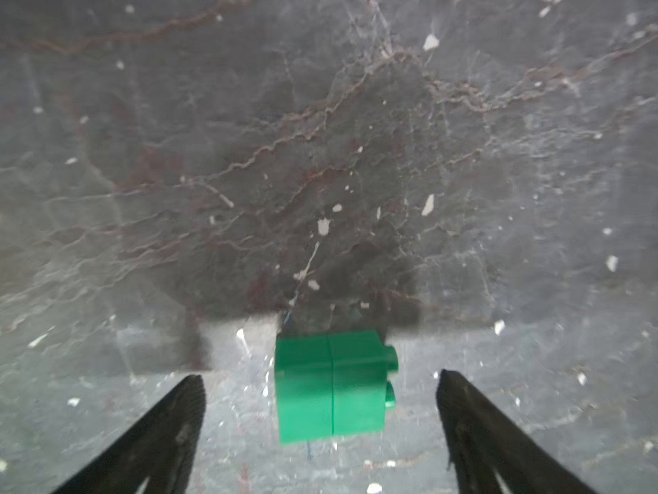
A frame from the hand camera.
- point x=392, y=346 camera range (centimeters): 11.2
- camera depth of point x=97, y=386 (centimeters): 10.1
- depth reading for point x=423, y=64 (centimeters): 8.0
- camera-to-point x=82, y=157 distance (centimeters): 7.6
